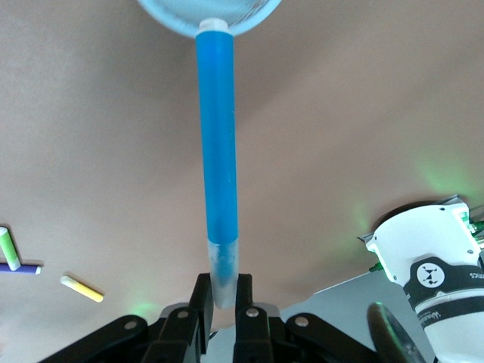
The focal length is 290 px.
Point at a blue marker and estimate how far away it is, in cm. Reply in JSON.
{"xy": [214, 38], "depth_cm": 11.6}
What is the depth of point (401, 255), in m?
0.49
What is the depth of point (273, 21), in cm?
25.7
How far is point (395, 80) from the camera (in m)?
0.31
